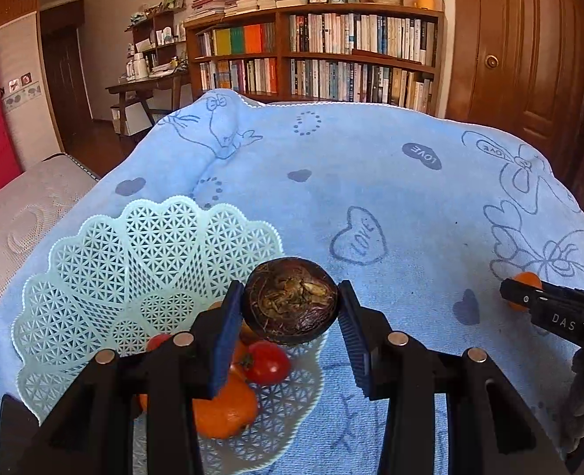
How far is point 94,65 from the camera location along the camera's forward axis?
287.3 cm

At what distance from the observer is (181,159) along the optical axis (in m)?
0.30

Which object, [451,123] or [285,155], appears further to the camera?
[451,123]

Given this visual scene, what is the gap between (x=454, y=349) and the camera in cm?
17.3

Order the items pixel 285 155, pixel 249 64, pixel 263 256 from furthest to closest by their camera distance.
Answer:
pixel 249 64 → pixel 285 155 → pixel 263 256

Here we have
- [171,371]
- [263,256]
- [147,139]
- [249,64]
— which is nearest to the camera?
[171,371]

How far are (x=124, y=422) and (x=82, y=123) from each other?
565.2 centimetres

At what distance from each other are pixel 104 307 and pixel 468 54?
152.9 centimetres

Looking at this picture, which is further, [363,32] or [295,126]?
[363,32]

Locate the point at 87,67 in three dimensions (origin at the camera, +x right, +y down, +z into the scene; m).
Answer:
(-3.672, -2.957, 3.054)

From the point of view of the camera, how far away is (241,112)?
1.523 ft

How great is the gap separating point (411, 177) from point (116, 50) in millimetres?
3950

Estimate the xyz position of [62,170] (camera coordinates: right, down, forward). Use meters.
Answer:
(-1.517, -0.415, 1.269)

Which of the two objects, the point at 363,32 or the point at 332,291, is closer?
the point at 332,291

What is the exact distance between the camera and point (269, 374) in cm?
13.5

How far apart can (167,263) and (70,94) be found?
559.5 centimetres

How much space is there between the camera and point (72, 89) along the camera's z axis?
318.2 cm

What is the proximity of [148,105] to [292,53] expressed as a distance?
2.09 meters

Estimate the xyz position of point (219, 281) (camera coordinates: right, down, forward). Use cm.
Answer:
(-6.0, 3.6, 21.6)

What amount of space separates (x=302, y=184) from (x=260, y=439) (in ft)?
0.90

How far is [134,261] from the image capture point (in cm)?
20.7

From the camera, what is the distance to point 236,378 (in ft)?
0.43

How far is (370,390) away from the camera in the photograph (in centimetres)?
6.6
